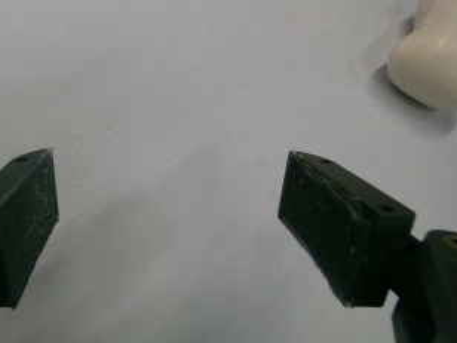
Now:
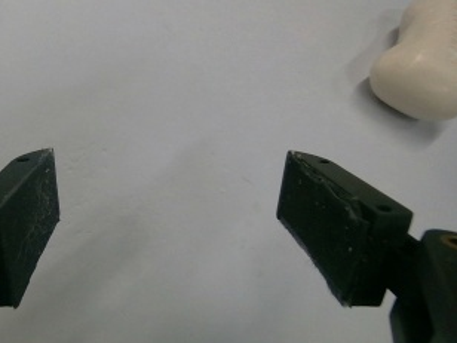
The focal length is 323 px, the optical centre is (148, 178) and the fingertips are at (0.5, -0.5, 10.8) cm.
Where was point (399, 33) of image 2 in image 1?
[415, 21]
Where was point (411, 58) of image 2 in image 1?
[434, 43]
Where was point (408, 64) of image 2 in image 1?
[432, 49]
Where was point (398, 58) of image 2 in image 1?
[420, 43]
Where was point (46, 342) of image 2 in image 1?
[44, 341]
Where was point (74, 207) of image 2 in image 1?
[76, 189]
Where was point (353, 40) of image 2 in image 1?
[368, 27]
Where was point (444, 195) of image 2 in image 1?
out of view
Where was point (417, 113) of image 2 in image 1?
[436, 102]
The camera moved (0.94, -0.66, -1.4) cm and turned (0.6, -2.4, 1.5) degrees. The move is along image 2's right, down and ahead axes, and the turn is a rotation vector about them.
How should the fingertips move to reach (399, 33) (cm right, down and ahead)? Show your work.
In image 1: (415, 21)
Lens distortion: small
Corrected for the turn = (415, 21) rotated by (-0.6, 2.4, -1.5) degrees = (433, 12)
Shift in x = 433 − 399 = 34 px
Pixels from centre = 433 − 148 = 285 px
Depth = (focal length × move right − pixels from centre × move ahead) / shift = (323 × 0.94 − 285 × (-1.4)) / 34 = (303.62 − (-399)) / 34 = 702.62 / 34 = 20.7 cm
Right of the camera ≈ 16.3 cm
Down from the camera ≈ -9.4 cm
Offset = (right, down, depth) − fingertips = (16.3, -9.4, 20.7) − (0.5, -0.5, 10.8) = (15.8, -8.9, 9.9) cm
Between the fingers? no
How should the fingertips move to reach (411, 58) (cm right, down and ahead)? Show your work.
In image 1: (434, 43)
Lens distortion: small
Corrected for the turn = (434, 43) rotated by (-0.6, 2.4, -1.5) degrees = (454, 34)
Shift in x = 454 − 411 = 43 px
Pixels from centre = 454 − 148 = 306 px
Depth = (focal length × move right − pixels from centre × move ahead) / shift = (323 × 0.94 − 306 × (-1.4)) / 43 = (303.62 − (-428.4)) / 43 = 732.02 / 43 = 17.0 cm
Right of the camera ≈ 14.0 cm
Down from the camera ≈ -6.4 cm
Offset = (right, down, depth) − fingertips = (14.0, -6.4, 17.0) − (0.5, -0.5, 10.8) = (13.5, -5.9, 6.2) cm
Between the fingers? no
